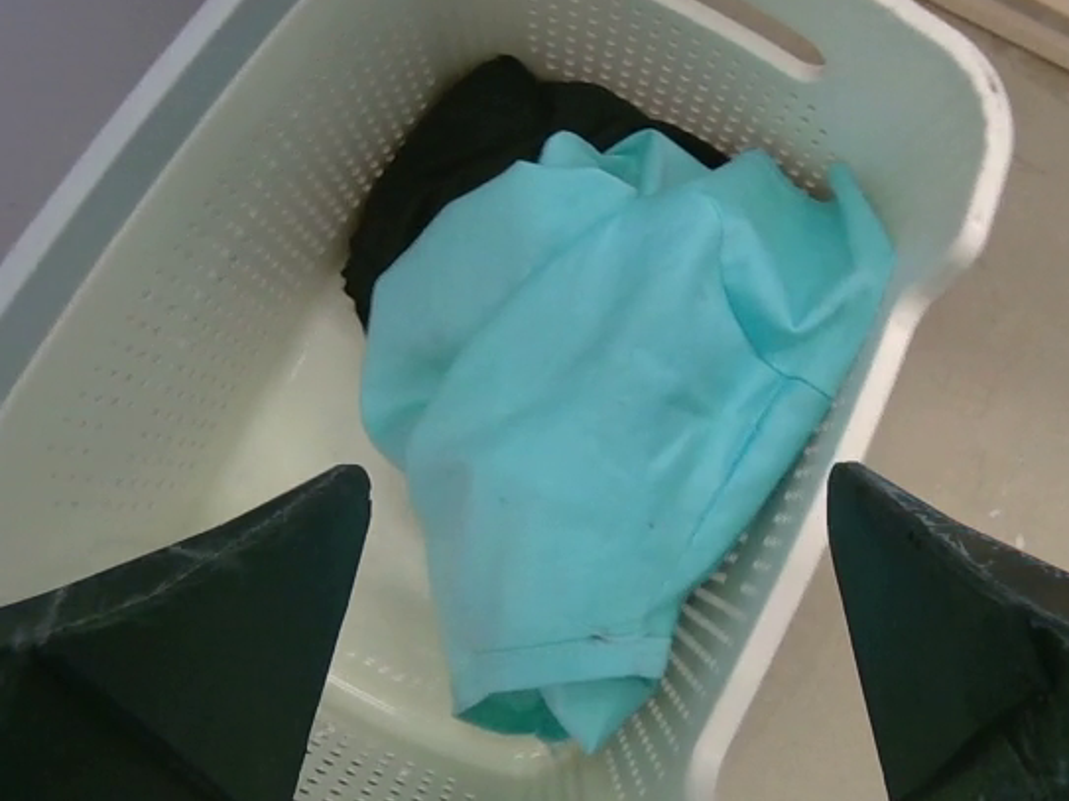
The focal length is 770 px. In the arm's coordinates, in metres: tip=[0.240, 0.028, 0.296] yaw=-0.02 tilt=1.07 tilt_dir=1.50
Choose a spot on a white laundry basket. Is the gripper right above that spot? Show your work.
White laundry basket: at (182, 339)
Spot straight below the gripper: (573, 505)
Offset right in the image ≈ -0.162 m
Offset up in the image ≈ 0.067 m
Image right, in the arm's axes = (cos(yaw), sin(yaw)) = (cos(-0.02), sin(-0.02)) = (1.000, -0.020)
Image up, in the arm's axes = (-sin(yaw), cos(yaw)) = (0.020, 1.000)
Move = offset right × image right + offset up × image up = -0.162 × (1.000, -0.020) + 0.067 × (0.020, 1.000) = (-0.161, 0.070) m
Goal = tip + move = (0.240, 0.028) + (-0.161, 0.070) = (0.079, 0.098) m
Distance to move = √((-0.161)² + 0.070²) = 0.176 m
Lined up (within 0.02 m)? 0.176 ≥ 0.02, so no
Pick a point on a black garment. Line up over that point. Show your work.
Black garment: at (497, 119)
Spot straight below the gripper: (573, 505)
Offset right in the image ≈ -0.042 m
Offset up in the image ≈ 0.197 m
Image right, in the arm's axes = (cos(yaw), sin(yaw)) = (cos(-0.02), sin(-0.02)) = (1.000, -0.020)
Image up, in the arm's axes = (-sin(yaw), cos(yaw)) = (0.020, 1.000)
Move = offset right × image right + offset up × image up = -0.042 × (1.000, -0.020) + 0.197 × (0.020, 1.000) = (-0.038, 0.198) m
Goal = tip + move = (0.240, 0.028) + (-0.038, 0.198) = (0.202, 0.226) m
Distance to move = √((-0.038)² + 0.198²) = 0.202 m
Lined up to begin with (within 0.02 m)? 0.202 ≥ 0.02, so no
